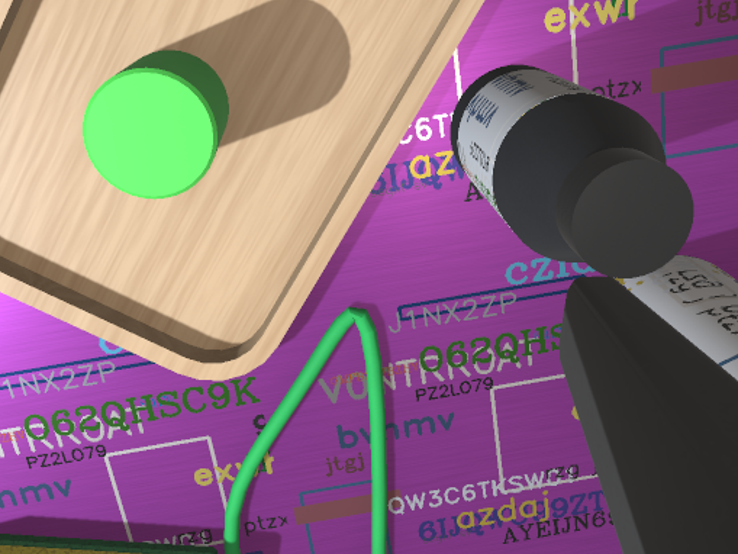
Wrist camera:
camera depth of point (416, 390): 33.9 centimeters.
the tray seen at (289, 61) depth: 28.3 centimeters.
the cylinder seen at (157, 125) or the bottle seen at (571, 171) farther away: The cylinder.
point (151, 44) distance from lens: 27.7 centimeters.
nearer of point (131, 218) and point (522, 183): Point (522, 183).
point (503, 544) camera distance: 37.1 centimeters.
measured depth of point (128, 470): 34.0 centimeters.
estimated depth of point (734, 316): 26.8 centimeters.
